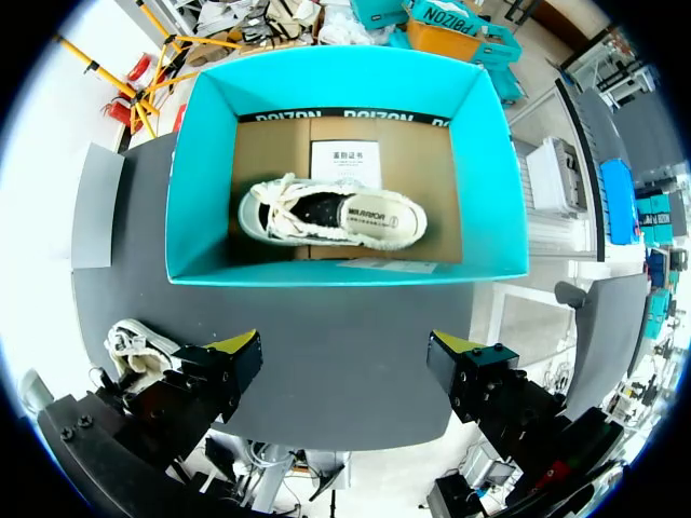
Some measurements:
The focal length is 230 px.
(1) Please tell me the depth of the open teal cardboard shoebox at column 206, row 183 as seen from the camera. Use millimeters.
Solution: 264 millimeters
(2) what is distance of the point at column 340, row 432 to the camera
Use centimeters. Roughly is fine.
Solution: 35 centimeters
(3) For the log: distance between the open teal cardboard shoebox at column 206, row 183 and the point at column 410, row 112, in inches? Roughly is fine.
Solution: 13 inches
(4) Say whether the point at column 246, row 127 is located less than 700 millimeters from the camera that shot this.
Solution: yes
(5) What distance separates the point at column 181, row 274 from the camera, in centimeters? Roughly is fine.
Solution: 21 centimeters
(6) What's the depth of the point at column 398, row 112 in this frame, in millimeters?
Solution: 316 millimeters
